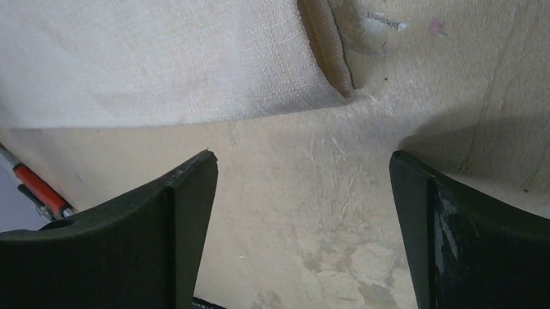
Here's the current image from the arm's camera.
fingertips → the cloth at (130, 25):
132 millimeters
